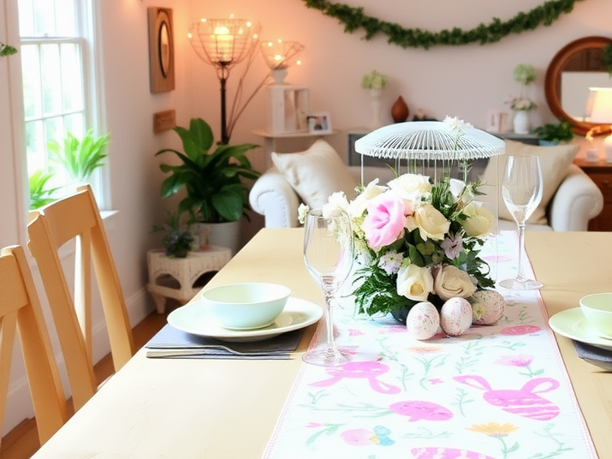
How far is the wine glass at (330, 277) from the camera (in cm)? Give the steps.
Edges: (328, 218), (327, 366)
Real size ≈ 25.4 cm
Apparent size = √((328 − 327)² + (366 − 218)²) = 148 px
Focal length ≈ 1040 px
Distance from the camera = focal length × real size ÷ apparent size = 1040 × 25.4 ÷ 148 = 178.5 cm
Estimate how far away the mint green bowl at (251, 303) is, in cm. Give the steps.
Edges: (202, 294), (290, 294)
Real size ≈ 16.5 cm
Apparent size = 290 − 202 = 88 px
Distance from the camera = focal length × real size ÷ apparent size = 1040 × 16.5 ÷ 88 = 195.0 cm
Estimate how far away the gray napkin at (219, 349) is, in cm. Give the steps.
Edges: (149, 341), (299, 343)
Real size ≈ 27.5 cm
Apparent size = √((299 − 149)² + (343 − 341)²) = 150 px
Distance from the camera = focal length × real size ÷ apparent size = 1040 × 27.5 ÷ 150 = 190.7 cm
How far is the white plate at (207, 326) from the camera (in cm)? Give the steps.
Edges: (167, 317), (323, 314)
Real size ≈ 30.3 cm
Apparent size = √((323 − 167)² + (317 − 314)²) = 156 px
Distance from the camera = focal length × real size ÷ apparent size = 1040 × 30.3 ÷ 156 = 202.0 cm
